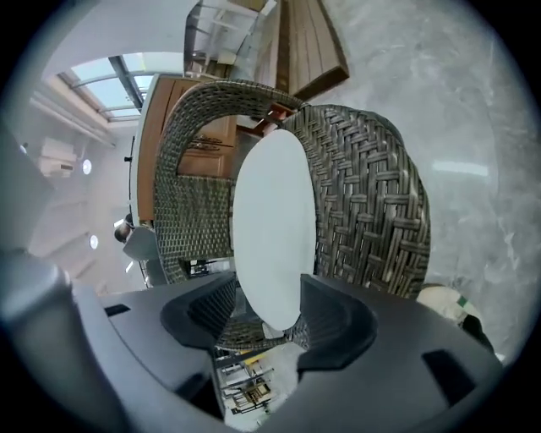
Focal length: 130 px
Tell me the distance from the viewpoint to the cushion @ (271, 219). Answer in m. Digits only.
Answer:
0.222
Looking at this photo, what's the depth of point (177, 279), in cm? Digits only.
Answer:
32.2
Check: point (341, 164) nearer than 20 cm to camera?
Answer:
yep
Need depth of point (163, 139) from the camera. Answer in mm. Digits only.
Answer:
235
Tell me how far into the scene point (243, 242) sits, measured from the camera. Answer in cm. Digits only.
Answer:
32.1
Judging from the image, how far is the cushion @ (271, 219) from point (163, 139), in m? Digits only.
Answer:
0.335
